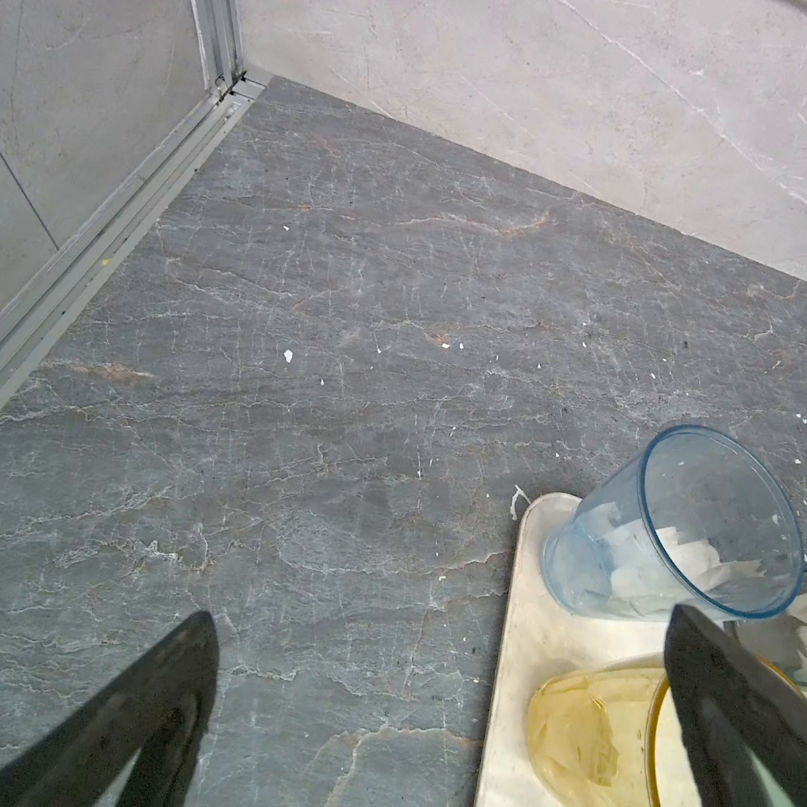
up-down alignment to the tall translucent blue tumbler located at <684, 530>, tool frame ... down by 106 millimetres
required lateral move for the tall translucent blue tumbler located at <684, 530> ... right
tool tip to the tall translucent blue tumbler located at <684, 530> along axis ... 140 millimetres
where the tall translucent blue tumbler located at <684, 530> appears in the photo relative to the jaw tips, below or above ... above
